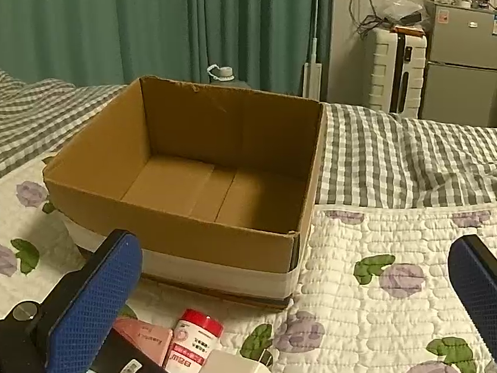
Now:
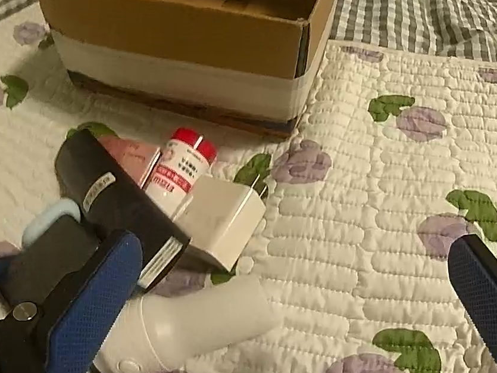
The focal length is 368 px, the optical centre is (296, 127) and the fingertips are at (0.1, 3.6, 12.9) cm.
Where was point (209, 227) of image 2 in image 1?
out of view
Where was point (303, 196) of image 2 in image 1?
[303, 363]
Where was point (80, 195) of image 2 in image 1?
out of view
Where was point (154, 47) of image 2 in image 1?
[161, 247]
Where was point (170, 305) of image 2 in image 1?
out of view
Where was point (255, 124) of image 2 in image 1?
[254, 300]
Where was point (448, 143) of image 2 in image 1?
[426, 294]
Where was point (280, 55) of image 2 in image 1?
[275, 258]
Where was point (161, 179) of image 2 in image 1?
[178, 356]
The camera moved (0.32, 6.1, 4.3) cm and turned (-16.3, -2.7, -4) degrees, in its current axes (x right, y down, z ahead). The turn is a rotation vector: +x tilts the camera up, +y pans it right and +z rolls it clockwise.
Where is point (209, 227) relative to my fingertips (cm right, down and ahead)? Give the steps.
Same point in image 1: out of view, so can't triangulate
Depth ≈ 21.0 cm
Right of the camera ≈ -5.2 cm
Down from the camera ≈ 6.0 cm
Offset = (right, down, depth) - fingertips = (-5.2, 6.0, 21.0) - (0.1, 3.6, 12.9) = (-5.3, 2.4, 8.1) cm
Between the fingers? no
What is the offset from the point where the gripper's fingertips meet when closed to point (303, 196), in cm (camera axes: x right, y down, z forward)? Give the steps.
Same point in image 1: (303, 363)
Lens distortion: too large to triangulate
Depth ≈ 24.0 cm
Right of the camera = (x - centre x) * depth / focal length = (303 - 296) * 24.0 / 368 = 0.5 cm
Down from the camera = (y - centre y) * depth / focal length = (196 - 127) * 24.0 / 368 = 4.5 cm
Offset = (right, down, depth) - fingertips = (0.5, 4.5, 24.0) - (0.1, 3.6, 12.9) = (0.4, 0.9, 11.1) cm
Between the fingers? no
